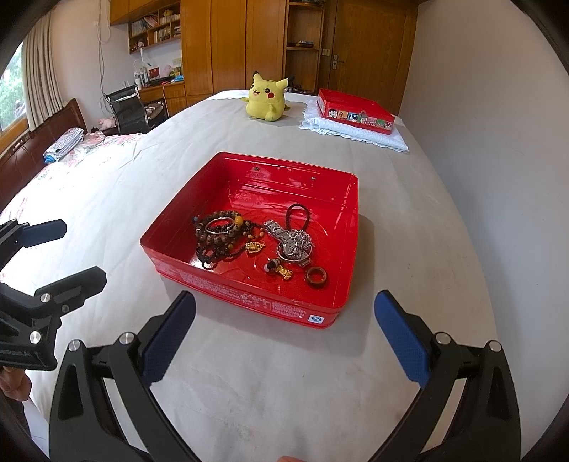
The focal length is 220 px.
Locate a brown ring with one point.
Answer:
[316, 277]

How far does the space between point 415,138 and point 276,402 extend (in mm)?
2231

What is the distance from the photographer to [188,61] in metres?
1.583

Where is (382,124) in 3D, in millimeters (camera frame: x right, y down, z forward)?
(321, -362, 612)

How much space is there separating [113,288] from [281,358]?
0.847 ft

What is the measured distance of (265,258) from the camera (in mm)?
300

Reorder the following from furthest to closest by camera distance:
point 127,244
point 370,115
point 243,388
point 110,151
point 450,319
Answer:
point 110,151
point 370,115
point 127,244
point 450,319
point 243,388

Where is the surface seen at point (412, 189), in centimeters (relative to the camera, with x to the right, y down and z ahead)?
(29.9, -10.3, 44.7)

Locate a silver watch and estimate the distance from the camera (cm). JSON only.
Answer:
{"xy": [294, 245], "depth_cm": 29.8}

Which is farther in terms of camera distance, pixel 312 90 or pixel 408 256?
pixel 312 90

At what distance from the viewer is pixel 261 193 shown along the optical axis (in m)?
0.391

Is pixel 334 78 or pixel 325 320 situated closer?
pixel 325 320

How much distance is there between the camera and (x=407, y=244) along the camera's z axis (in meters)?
0.330

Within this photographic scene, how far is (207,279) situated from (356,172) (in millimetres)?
395

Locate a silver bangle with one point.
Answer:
(219, 226)

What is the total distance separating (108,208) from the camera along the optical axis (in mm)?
349

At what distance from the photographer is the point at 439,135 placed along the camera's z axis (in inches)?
48.83

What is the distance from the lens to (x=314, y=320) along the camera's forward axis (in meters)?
0.219

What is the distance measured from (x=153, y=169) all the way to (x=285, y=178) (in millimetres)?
332

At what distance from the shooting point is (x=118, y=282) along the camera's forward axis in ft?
0.815
